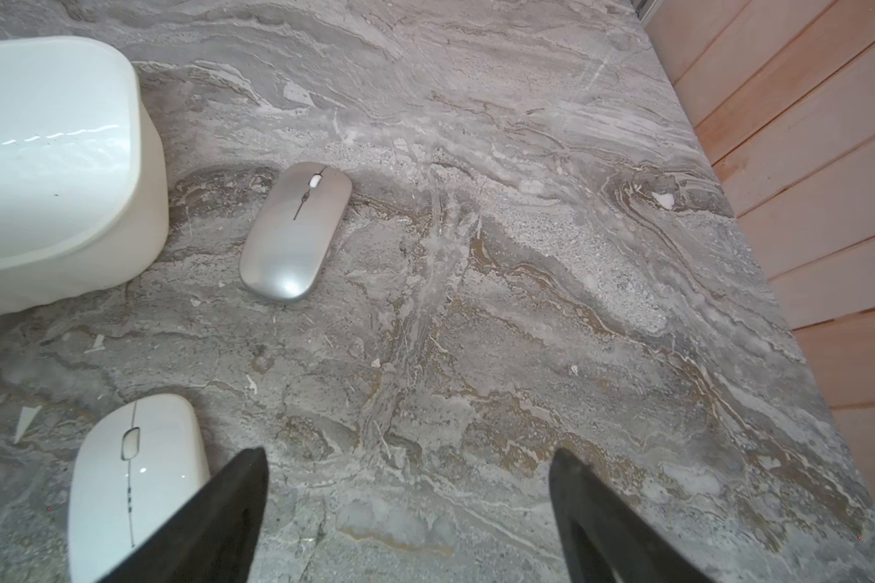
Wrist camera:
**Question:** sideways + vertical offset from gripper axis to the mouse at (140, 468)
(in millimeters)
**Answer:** The gripper should go 139 millimeters to the left and 78 millimeters down.

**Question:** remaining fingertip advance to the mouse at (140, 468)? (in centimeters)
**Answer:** 5.4 centimeters or so.

